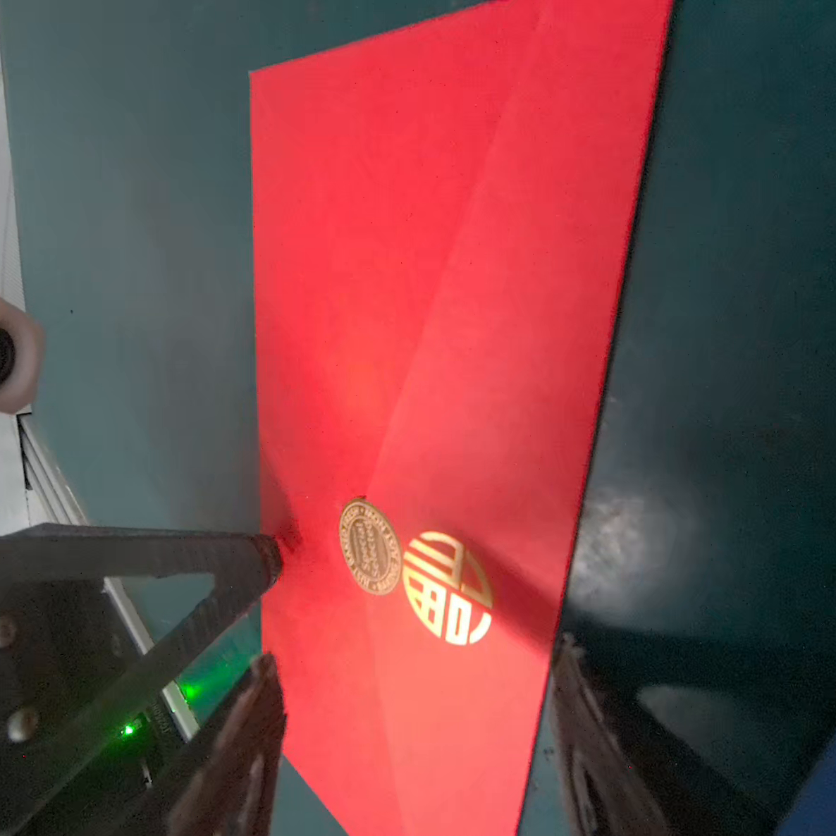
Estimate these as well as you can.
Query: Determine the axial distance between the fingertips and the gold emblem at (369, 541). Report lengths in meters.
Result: Approximately 0.038 meters.
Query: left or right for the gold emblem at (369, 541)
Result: From what I can see, left.
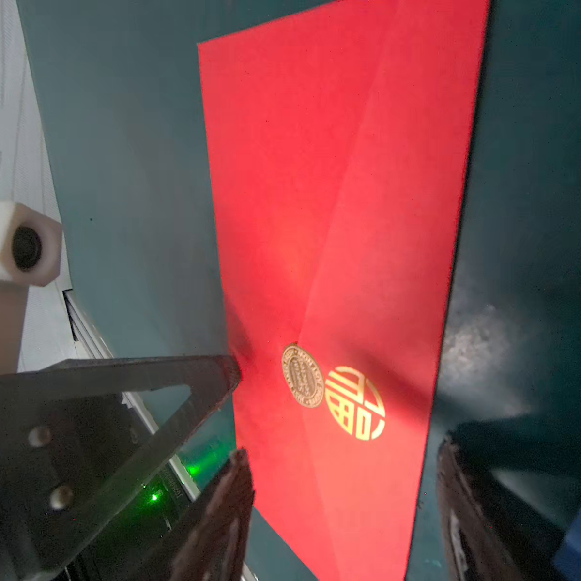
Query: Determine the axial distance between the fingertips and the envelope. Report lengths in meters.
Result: Approximately 0.036 meters.
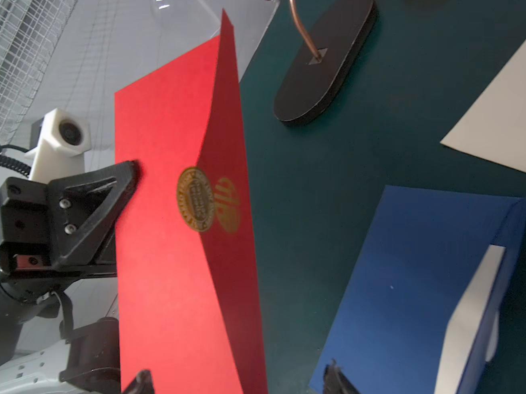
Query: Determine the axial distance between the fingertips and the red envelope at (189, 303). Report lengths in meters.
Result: Approximately 0.057 meters.
